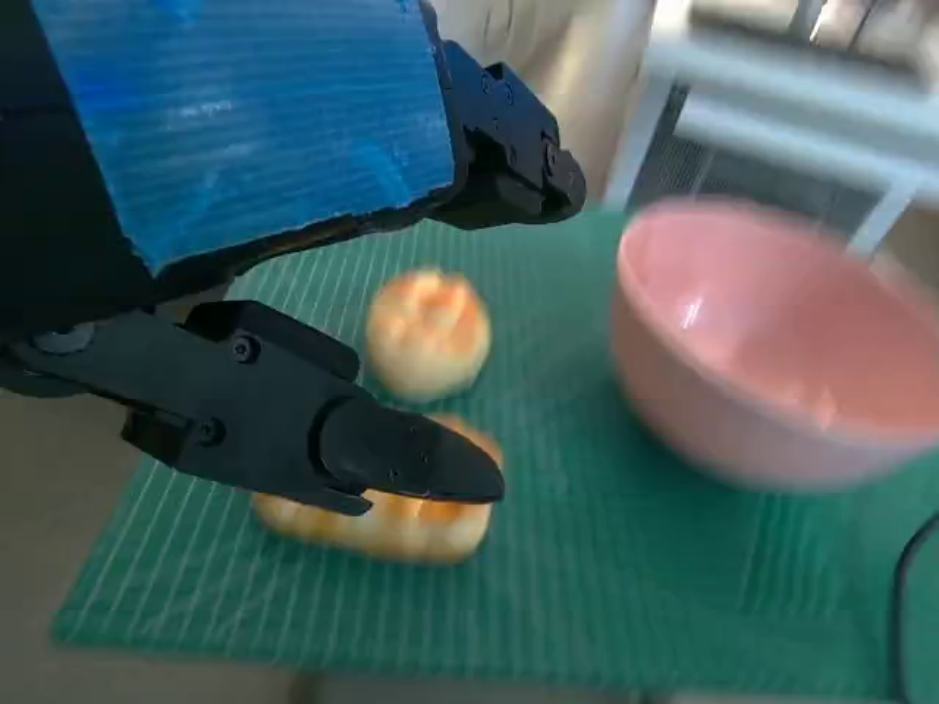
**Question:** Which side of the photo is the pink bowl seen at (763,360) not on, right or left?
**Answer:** left

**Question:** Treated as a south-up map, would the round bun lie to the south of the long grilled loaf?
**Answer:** yes

